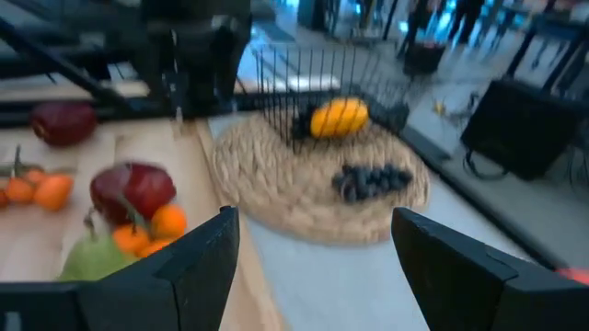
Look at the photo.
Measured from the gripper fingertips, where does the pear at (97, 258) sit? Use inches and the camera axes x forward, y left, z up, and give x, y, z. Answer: (4.9, 6.5, -2.1)
